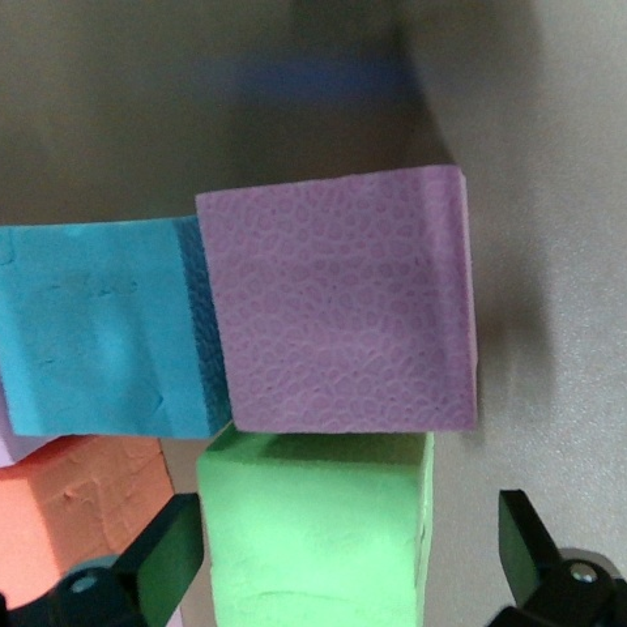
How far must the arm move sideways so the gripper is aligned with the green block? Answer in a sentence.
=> Taken left-right from the claw, the green block is located 0.7 cm left.
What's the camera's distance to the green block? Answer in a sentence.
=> The range from the camera to the green block is 13.0 cm.
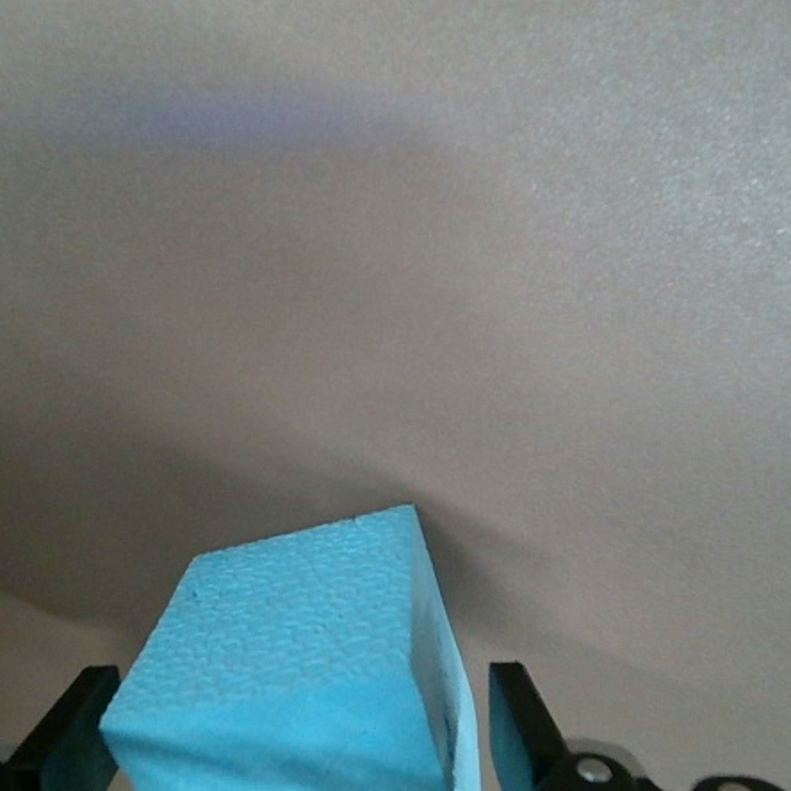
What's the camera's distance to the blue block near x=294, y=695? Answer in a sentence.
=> The range from the camera to the blue block near x=294, y=695 is 11.1 cm.
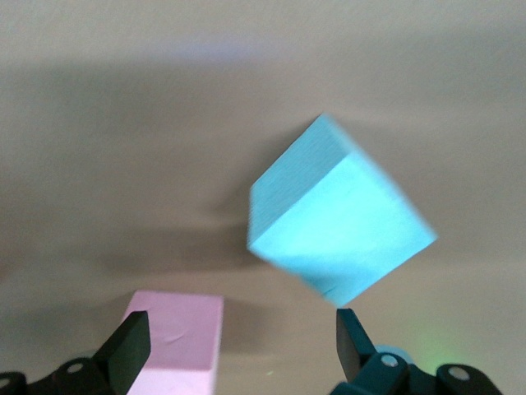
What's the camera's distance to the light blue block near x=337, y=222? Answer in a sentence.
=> The range from the camera to the light blue block near x=337, y=222 is 12.9 cm.
